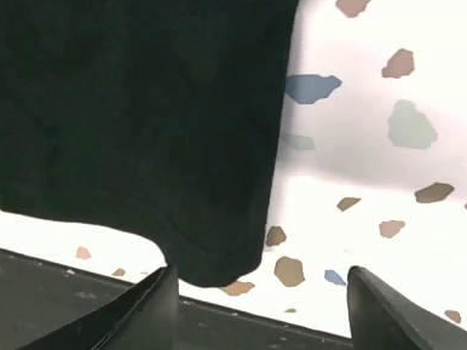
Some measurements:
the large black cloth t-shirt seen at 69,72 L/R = left
